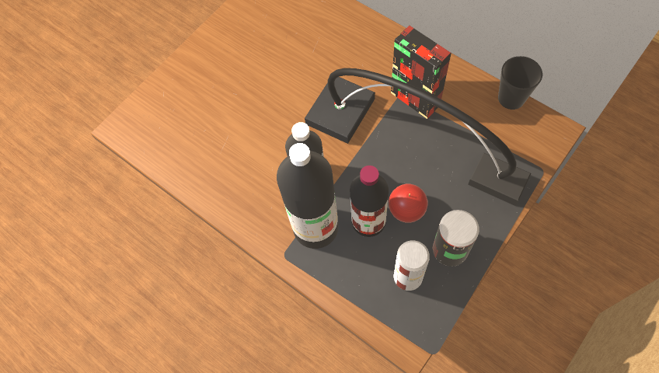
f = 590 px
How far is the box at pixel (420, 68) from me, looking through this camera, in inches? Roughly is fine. 43 in.
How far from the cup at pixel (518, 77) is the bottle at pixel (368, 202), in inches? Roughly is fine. approx 18 in
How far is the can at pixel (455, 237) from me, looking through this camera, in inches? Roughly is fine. Approximately 39 in.
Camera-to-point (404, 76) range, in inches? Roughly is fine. Maybe 46 in.
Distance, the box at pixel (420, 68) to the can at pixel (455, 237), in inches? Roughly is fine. About 13 in.
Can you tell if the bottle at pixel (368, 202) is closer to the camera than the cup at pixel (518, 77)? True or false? true
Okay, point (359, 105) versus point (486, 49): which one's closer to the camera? Looks like point (359, 105).
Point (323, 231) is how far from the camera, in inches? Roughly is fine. It's about 41 in away.
